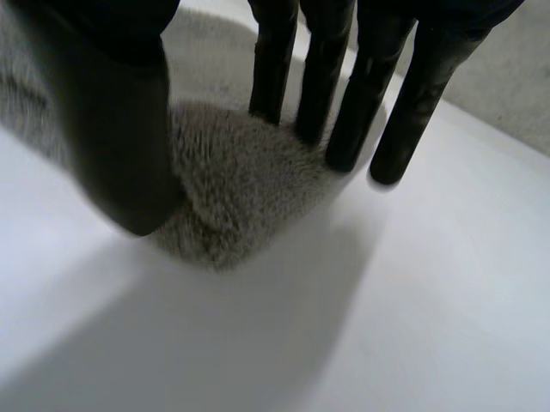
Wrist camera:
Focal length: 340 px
| the spot at pixel (x=477, y=84) distance from lens | 0.575 m |
| depth of the spot at pixel (x=444, y=96) | 0.606 m |
| 3D dist the spot at pixel (x=498, y=56) to the spot at pixel (x=545, y=100) | 0.104 m |
